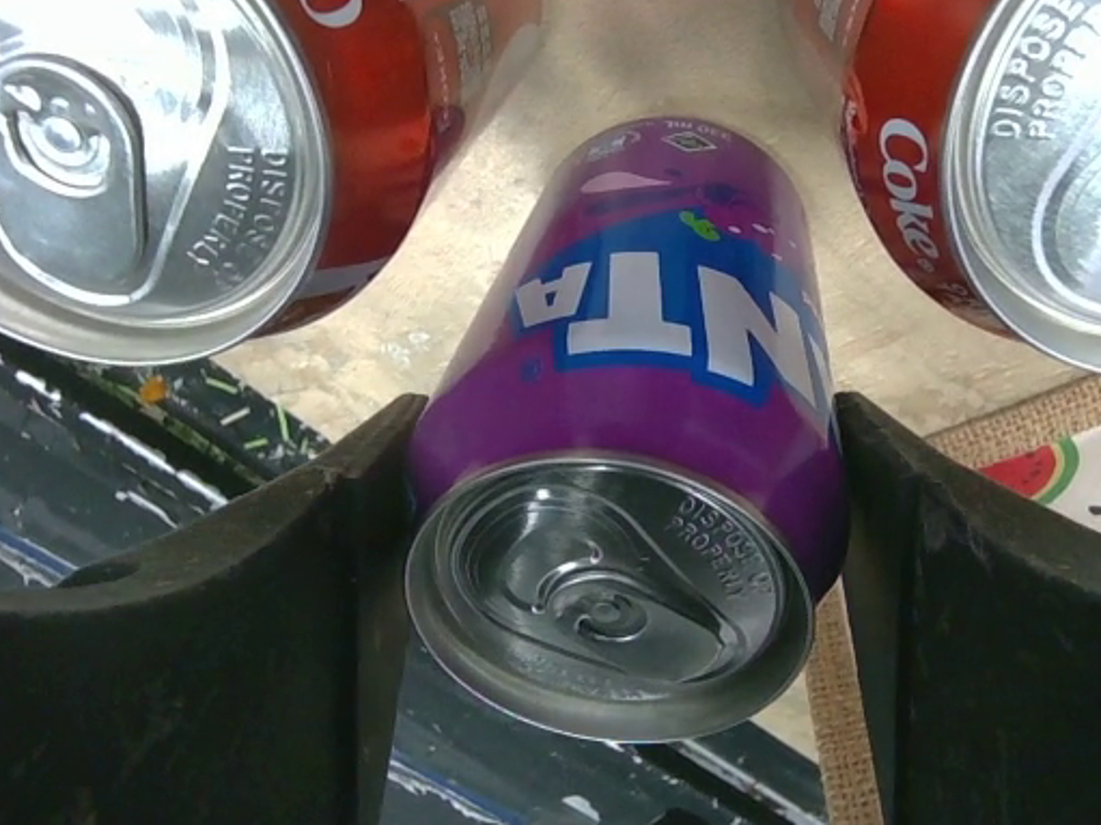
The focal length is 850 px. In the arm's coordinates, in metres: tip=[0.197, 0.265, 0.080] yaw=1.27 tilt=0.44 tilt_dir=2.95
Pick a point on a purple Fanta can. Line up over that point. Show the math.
Purple Fanta can: pixel (656, 418)
Going straight down, the gripper lands at: (630, 409)
Offset right in the image ≈ 0.006 m
Offset up in the image ≈ 0.025 m
Image right, in the arm's axes = (cos(yaw), sin(yaw)) = (cos(1.27), sin(1.27)) = (0.296, 0.955)
Image up, in the arm's axes = (-sin(yaw), cos(yaw)) = (-0.955, 0.296)
Move = offset right * image right + offset up * image up = 0.006 * (0.296, 0.955) + 0.025 * (-0.955, 0.296) = (-0.022, 0.013) m
Goal = tip + move = (0.197, 0.265) + (-0.022, 0.013) = (0.175, 0.278) m
Length of the move = sqrt((-0.022)^2 + 0.013^2) = 0.026 m
Lined up before moving (within 0.02 m)? 0.026 >= 0.02, so no
